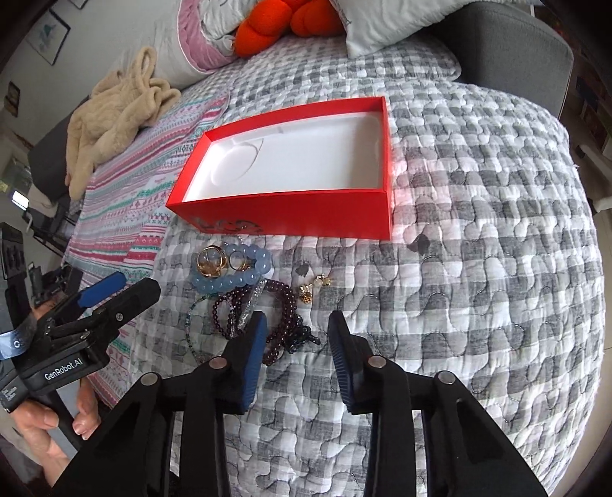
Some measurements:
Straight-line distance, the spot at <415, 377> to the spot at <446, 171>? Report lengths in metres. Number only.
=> 0.164
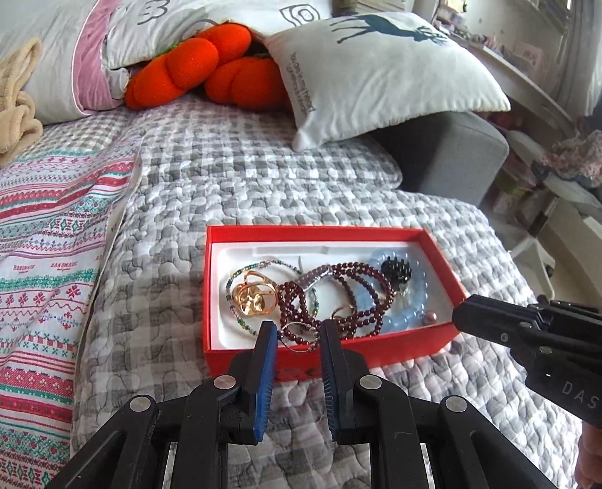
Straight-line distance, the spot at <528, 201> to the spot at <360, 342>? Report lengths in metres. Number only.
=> 1.470
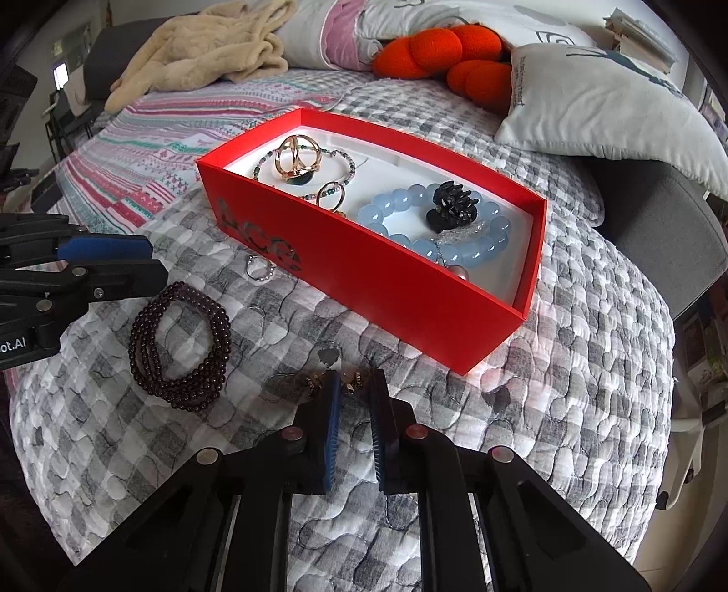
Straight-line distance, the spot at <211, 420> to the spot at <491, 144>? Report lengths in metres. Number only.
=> 0.422
